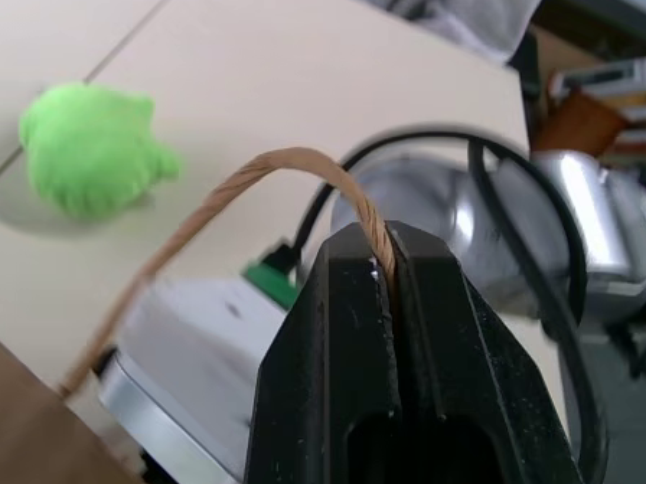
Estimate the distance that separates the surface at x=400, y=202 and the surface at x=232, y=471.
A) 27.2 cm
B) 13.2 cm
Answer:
B)
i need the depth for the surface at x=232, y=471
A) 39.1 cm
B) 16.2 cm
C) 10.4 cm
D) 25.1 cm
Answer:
C)
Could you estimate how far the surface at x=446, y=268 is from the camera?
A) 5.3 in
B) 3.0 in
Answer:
B)
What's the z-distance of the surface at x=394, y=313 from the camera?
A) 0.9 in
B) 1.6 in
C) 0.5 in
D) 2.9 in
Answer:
D)
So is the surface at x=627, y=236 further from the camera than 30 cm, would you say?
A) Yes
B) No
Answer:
B)
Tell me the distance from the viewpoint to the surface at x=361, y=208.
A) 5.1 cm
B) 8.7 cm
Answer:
B)
